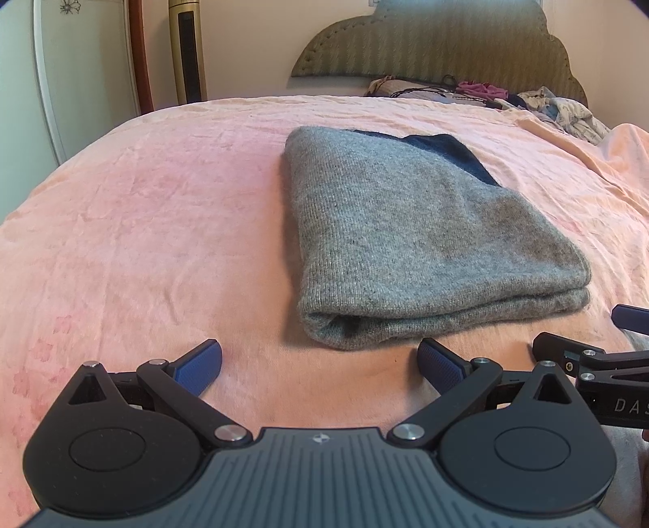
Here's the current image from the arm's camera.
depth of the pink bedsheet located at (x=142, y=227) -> 0.216 meters
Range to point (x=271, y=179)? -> 0.272 meters
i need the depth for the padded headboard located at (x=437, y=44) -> 1.081 meters
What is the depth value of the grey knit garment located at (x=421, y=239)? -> 0.169 meters
